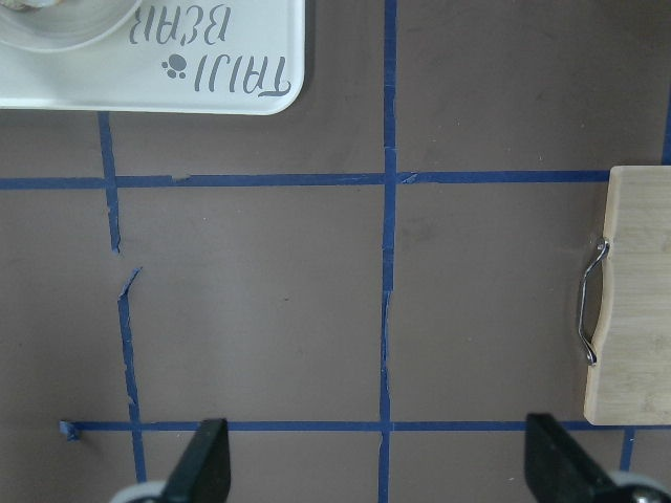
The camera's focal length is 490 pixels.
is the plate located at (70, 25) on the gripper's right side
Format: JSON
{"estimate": false}
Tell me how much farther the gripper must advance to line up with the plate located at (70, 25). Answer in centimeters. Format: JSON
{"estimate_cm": 26.4}
